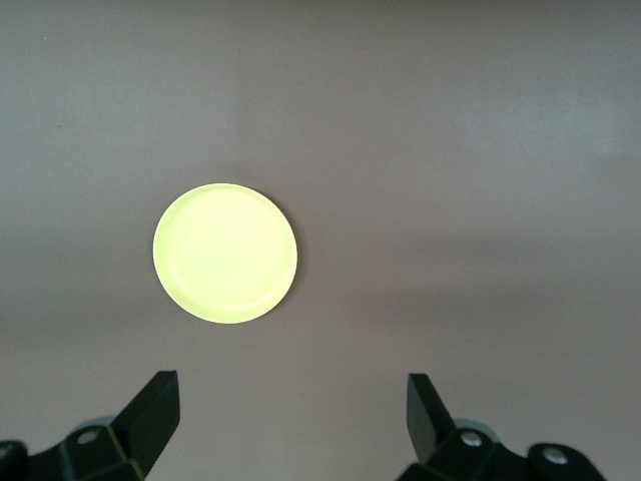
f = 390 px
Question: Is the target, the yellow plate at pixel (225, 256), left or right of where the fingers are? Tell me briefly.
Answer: Should be left.

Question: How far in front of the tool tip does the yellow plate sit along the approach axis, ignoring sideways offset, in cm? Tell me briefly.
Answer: The yellow plate is 35.3 centimetres ahead.

